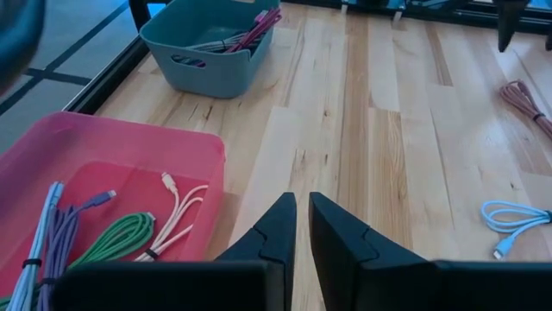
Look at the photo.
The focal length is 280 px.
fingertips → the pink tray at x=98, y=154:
288 mm
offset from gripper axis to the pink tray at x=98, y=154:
209 mm to the left, then 45 mm down
